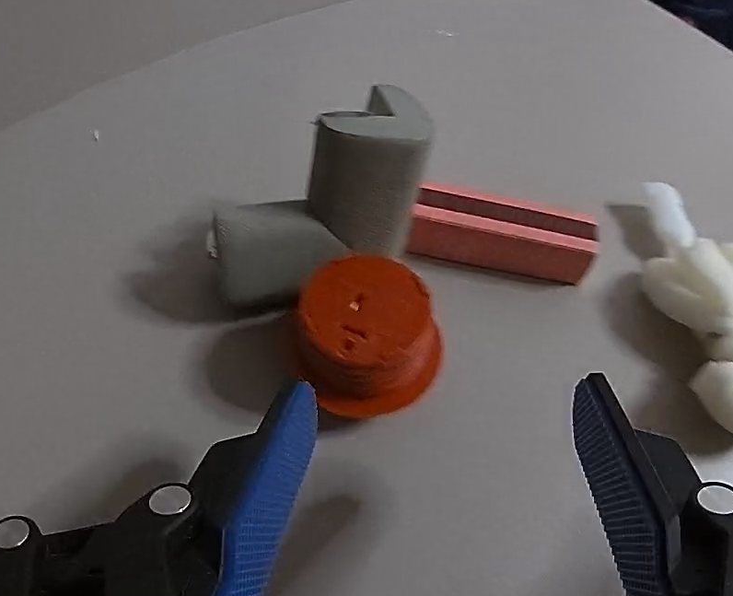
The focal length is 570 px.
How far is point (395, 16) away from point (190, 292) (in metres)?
0.217

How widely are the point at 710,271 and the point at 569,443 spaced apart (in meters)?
0.077

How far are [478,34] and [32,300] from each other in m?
0.269

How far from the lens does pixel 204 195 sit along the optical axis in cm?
21.0

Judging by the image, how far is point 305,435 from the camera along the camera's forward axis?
11.3cm

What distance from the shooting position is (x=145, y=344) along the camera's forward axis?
17.1 cm

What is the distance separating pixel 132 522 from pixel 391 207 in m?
0.109

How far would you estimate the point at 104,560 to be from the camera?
7.2 cm

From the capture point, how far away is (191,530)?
76 millimetres

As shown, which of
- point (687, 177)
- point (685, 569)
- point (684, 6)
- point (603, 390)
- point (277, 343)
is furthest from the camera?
point (684, 6)

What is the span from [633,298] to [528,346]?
0.049 meters

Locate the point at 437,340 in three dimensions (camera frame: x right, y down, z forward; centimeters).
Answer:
(2.0, 1.2, 15.9)

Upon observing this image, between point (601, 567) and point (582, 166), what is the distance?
17.1 cm

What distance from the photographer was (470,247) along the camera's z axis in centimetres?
18.9

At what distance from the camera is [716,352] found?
0.520 feet

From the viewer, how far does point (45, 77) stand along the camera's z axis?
227 millimetres

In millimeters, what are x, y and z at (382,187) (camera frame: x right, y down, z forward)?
(4, -30, 151)

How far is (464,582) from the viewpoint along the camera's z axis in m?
0.134

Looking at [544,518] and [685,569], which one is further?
[544,518]

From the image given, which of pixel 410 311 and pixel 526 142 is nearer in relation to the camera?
pixel 410 311

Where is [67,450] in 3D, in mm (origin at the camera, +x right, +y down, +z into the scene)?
(-90, 46, 148)

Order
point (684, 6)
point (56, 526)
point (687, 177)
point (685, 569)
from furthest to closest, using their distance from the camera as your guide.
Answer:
point (684, 6)
point (687, 177)
point (56, 526)
point (685, 569)
